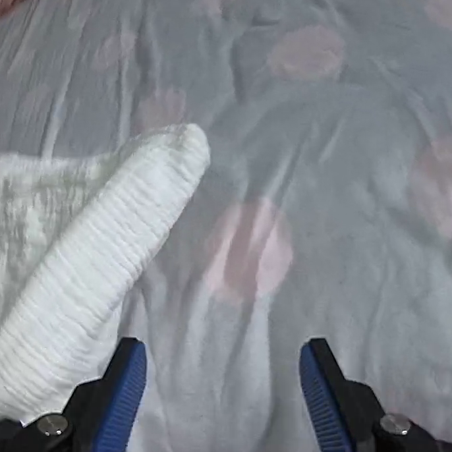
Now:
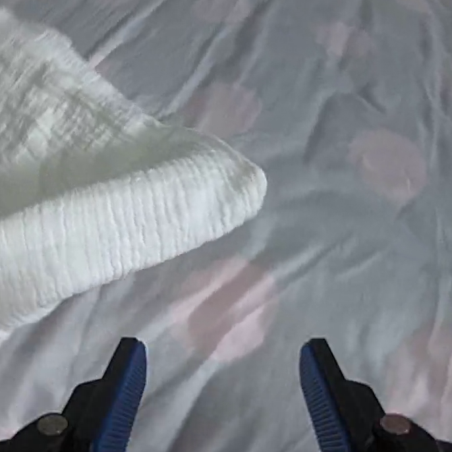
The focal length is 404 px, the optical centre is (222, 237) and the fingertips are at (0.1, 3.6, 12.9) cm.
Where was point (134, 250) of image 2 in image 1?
[132, 244]
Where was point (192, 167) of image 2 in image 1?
[138, 158]
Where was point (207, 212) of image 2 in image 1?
[169, 180]
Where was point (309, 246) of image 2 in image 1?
[282, 157]
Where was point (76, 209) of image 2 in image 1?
[69, 244]
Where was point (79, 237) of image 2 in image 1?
[85, 263]
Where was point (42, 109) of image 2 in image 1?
[23, 211]
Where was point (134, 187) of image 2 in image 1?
[102, 201]
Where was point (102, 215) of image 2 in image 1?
[91, 236]
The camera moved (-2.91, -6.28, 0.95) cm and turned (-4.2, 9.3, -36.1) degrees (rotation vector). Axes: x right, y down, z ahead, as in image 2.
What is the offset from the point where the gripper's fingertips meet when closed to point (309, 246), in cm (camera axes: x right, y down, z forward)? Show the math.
In image 1: (282, 157)
Lens distortion: small
With the camera's turn undone = (282, 157) rotated by (4.2, -9.3, 36.1) degrees = (265, 160)
Parallax in y = 160 - 246 = -86 px
Pixels from centre = 160 - 237 = -77 px
Depth = (focal length * move down - pixels from centre * move ahead) / parallax = (404 * (-6.28) - (-77) * 0.95) / (-86) = (-2537.12 - (-73.15)) / (-86) = -2463.97 / (-86) = 28.7 cm
Right of the camera = (x - centre x) * depth / focal length = (309 - 222) * 28.7 / 404 = 6.2 cm
Down from the camera = (y - centre y) * depth / focal length = (246 - 237) * 28.7 / 404 = 0.6 cm
From the fingertips = (right, down, depth) - fingertips = (6.2, 0.6, 28.7) - (0.1, 3.6, 12.9) = (6.1, -3.0, 15.8) cm
Between the fingers? no
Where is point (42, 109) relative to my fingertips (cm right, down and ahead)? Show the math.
In image 1: (23, 211)
Lens distortion: noticeable, but triangulation still works here
With the camera's turn undone = (23, 211) rotated by (4.2, -9.3, 36.1) degrees = (5, 32)
Parallax in y = 32 - 109 = -77 px
Pixels from centre = 32 - 237 = -205 px
Depth = (focal length * move down - pixels from centre * move ahead) / parallax = (404 * (-6.28) - (-205) * 0.95) / (-77) = (-2537.12 - (-194.75)) / (-77) = -2342.37 / (-77) = 30.4 cm
Right of the camera ~ -15.2 cm
Down from the camera ~ -10.8 cm
From the fingertips = (right, down, depth) - fingertips = (-15.2, -10.8, 30.4) - (0.1, 3.6, 12.9) = (-15.3, -14.4, 17.5) cm
Between the fingers? no
